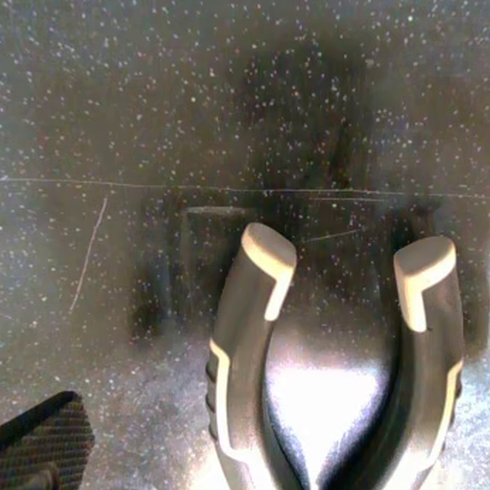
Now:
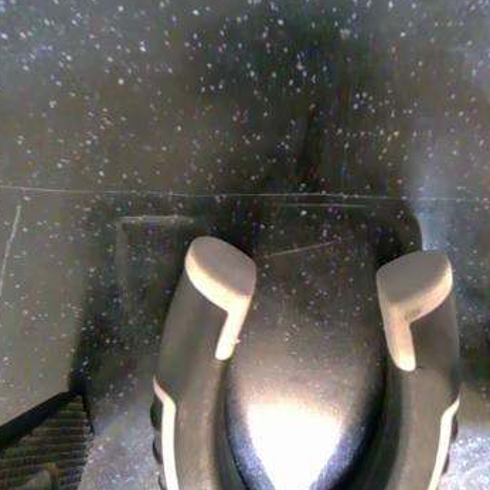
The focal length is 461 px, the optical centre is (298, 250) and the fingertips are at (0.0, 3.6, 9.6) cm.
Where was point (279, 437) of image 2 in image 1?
[309, 399]
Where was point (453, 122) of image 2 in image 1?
[456, 133]
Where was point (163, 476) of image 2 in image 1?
[214, 424]
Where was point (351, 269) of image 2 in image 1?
[373, 253]
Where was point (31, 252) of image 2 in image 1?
[112, 236]
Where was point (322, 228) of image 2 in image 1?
[349, 218]
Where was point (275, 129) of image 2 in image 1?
[313, 138]
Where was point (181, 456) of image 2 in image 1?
[232, 405]
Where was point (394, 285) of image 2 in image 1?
[408, 261]
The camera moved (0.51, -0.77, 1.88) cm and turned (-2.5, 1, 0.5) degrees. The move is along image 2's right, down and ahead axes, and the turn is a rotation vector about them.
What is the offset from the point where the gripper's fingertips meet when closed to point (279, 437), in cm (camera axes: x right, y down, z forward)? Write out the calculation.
Same point in image 1: (309, 399)
Lens distortion: small
Corrected for the turn = (309, 399) rotated by (2.5, -1, -0.5) degrees = (302, 377)
Parallax in y = 377 − 437 = -60 px
Pixels from centre = 377 − 250 = 127 px
Depth = (focal length × move down − pixels from centre × move ahead) / parallax = (461 × (-0.77) − 127 × 1.88) / (-60) = (-354.97 − 238.76) / (-60) = -593.73 / (-60) = 9.9 cm
Right of the camera = (x − centre x) × depth / focal length = (279 − 298) × 9.9 / 461 = -0.4 cm
Down from the camera = (y − centre y) × depth / focal length = (437 − 250) × 9.9 / 461 = 4.0 cm
From the fingertips = (right, down, depth) − fingertips = (-0.4, 4.0, 9.9) − (0.0, 3.6, 9.6) = (-0.4, 0.4, 0.3) cm
If I closed now, would that point be between the fingertips? yes
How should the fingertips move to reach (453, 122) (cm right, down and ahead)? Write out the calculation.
Same point in image 1: (456, 133)
Lens distortion: small
Corrected for the turn = (456, 133) rotated by (2.5, -1, -0.5) degrees = (448, 111)
Parallax in y = 111 − 122 = -11 px
Pixels from centre = 111 − 250 = -139 px
Depth = (focal length × move down − pixels from centre × move ahead) / parallax = (461 × (-0.77) − (-139) × 1.88) / (-11) = (-354.97 − (-261.32)) / (-11) = -93.65 / (-11) = 8.5 cm
Right of the camera = (x − centre x) × depth / focal length = (453 − 298) × 8.5 / 461 = 2.9 cm
Down from the camera = (y − centre y) × depth / focal length = (122 − 250) × 8.5 / 461 = -2.4 cm
From the fingertips = (right, down, depth) − fingertips = (2.9, -2.4, 8.5) − (0.0, 3.6, 9.6) = (2.9, -6.0, -1.1) cm
If I closed now, would that point be between the fingertips? no
